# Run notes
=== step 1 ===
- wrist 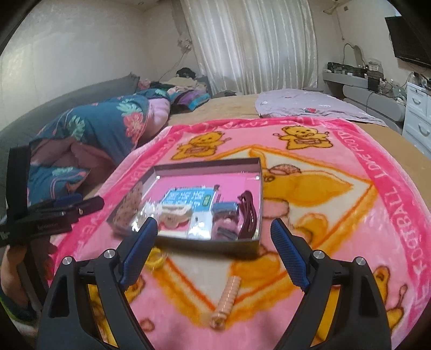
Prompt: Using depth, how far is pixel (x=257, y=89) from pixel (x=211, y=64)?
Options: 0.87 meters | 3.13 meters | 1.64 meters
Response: 0.87 meters

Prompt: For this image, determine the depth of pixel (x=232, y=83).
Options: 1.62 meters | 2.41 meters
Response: 2.41 meters

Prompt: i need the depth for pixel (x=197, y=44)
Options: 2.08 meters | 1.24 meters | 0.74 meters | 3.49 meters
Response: 2.08 meters

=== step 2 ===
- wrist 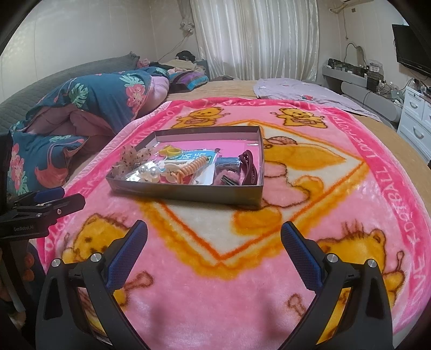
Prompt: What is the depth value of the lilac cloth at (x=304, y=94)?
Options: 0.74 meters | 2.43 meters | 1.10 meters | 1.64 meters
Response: 0.74 meters

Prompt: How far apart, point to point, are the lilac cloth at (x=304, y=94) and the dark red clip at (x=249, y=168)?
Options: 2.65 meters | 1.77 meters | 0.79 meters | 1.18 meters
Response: 0.79 meters

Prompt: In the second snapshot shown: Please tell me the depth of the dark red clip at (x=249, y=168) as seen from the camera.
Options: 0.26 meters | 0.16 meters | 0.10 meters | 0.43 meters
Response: 0.26 meters

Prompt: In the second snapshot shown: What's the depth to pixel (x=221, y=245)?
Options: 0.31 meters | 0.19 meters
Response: 0.19 meters

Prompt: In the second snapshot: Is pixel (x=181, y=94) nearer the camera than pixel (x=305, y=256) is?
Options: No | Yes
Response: No

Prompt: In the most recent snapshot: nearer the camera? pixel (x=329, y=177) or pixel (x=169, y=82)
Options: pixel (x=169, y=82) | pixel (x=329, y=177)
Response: pixel (x=329, y=177)

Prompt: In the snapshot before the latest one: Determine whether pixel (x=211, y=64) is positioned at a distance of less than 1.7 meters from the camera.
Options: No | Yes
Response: No

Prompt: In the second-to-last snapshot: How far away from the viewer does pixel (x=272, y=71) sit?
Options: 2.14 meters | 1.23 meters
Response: 2.14 meters

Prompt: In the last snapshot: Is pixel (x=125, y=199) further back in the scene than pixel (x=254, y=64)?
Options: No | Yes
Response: No

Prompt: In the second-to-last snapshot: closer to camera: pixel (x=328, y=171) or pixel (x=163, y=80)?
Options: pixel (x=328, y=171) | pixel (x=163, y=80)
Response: pixel (x=328, y=171)

